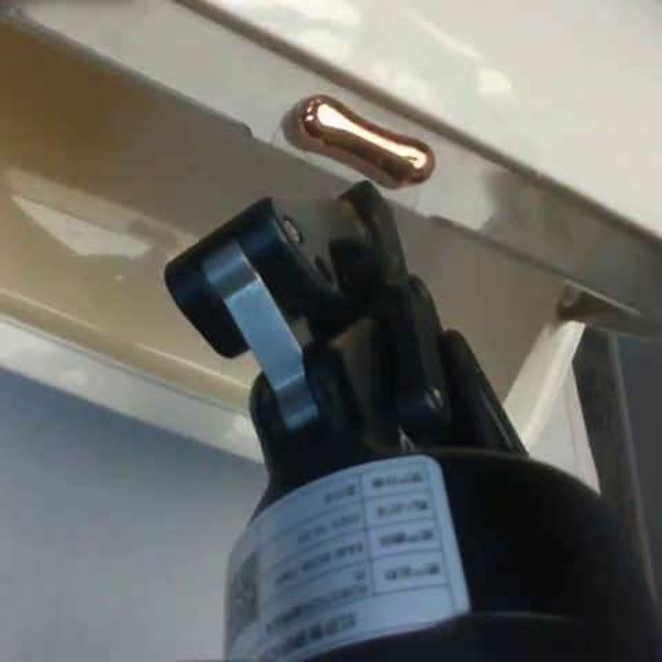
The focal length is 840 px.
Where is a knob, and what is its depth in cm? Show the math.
Location: (366, 142)
Edge pixels: (290, 112), (429, 175)
Apparent size = √((429 - 290)² + (175 - 112)²) = 153 px
Actual size ≈ 4.8 cm
Depth = focal length × actual size / apparent size = 840 × 4.8 / 153 = 26.4 cm
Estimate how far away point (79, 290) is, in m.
0.476
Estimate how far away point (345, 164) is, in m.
0.261
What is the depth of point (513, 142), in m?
0.253
